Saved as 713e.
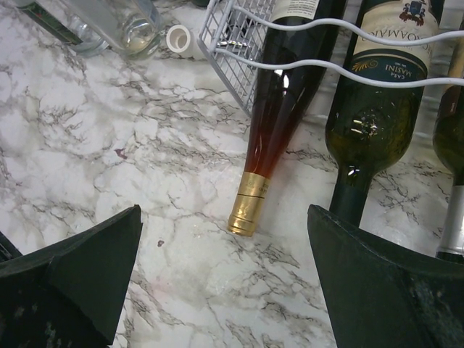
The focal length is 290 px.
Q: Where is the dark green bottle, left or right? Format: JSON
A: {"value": "right"}
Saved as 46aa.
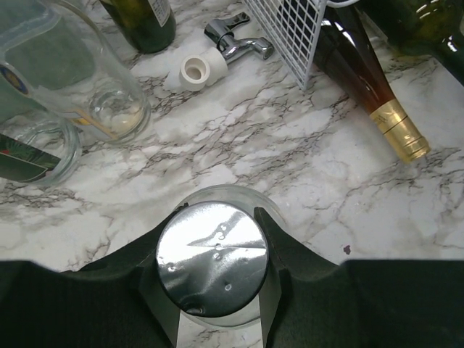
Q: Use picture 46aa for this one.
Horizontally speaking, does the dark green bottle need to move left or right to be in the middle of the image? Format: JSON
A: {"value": "right"}
